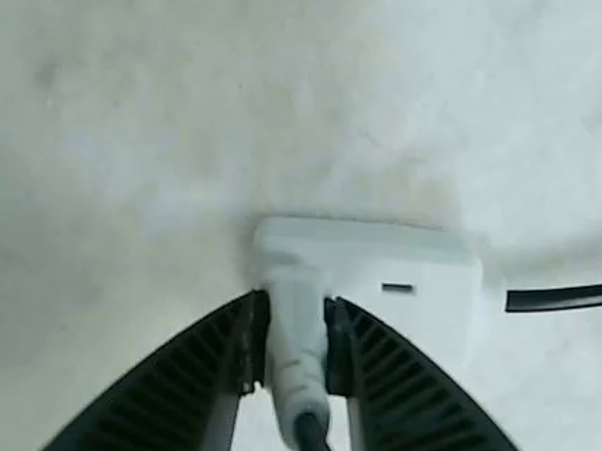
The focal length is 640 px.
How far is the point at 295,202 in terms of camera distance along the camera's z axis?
14.6 centimetres

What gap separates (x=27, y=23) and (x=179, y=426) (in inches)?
3.57

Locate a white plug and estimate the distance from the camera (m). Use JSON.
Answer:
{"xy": [293, 340], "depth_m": 0.120}

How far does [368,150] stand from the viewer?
5.56 inches

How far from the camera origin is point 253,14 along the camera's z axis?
0.432 feet

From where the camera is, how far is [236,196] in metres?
0.146

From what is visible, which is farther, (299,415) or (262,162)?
(262,162)

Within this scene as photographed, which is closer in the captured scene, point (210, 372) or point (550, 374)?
point (210, 372)

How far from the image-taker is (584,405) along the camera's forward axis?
0.164 metres

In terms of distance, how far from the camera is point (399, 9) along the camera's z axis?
0.130m

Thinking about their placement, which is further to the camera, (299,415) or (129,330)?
(129,330)

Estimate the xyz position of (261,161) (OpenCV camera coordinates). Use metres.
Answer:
(-0.009, -0.014, 0.143)

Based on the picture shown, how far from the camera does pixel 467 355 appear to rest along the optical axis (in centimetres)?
15.6

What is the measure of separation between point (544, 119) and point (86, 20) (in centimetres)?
9.9

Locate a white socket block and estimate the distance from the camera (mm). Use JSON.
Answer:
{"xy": [378, 278], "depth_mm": 146}

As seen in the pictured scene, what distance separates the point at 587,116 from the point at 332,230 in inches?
2.38

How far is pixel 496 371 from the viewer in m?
0.161

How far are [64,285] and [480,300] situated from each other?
0.099 meters

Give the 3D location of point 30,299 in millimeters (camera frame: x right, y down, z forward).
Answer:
(-65, 18, 156)
